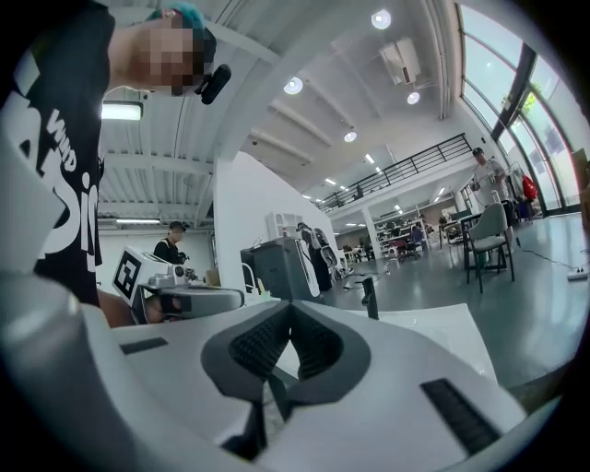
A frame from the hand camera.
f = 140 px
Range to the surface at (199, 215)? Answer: 10.9 ft
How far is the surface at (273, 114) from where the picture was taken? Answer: 12.5 ft
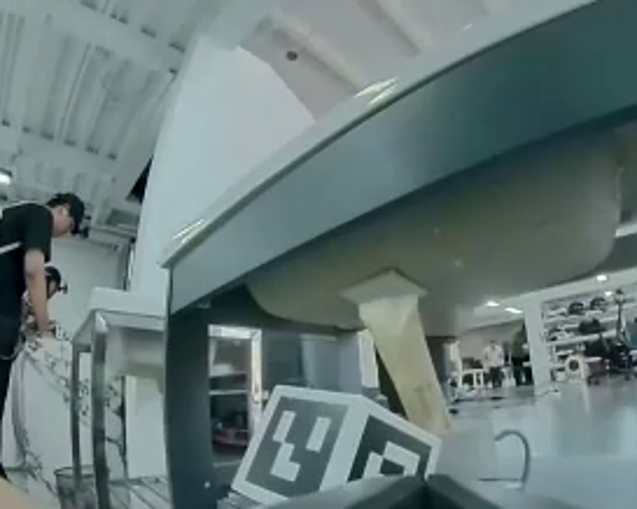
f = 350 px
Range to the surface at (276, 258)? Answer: 1.0 ft
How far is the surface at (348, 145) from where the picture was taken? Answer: 0.9 ft
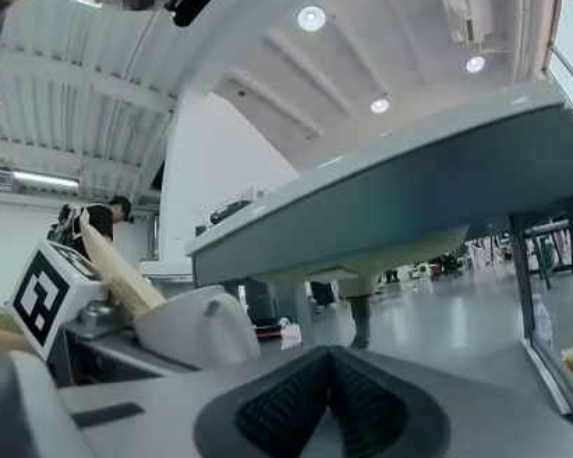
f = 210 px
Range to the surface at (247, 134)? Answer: 11.9 ft
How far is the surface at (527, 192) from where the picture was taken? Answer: 0.3 ft
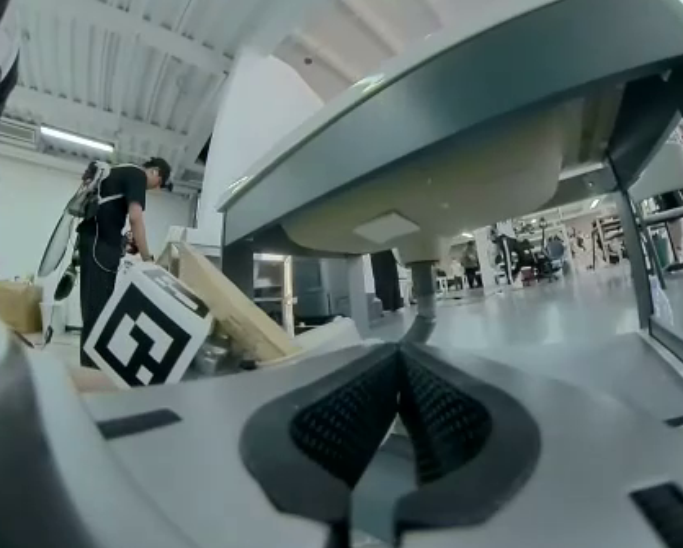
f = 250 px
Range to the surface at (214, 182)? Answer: 4.9 ft
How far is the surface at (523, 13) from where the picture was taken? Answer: 0.3 ft
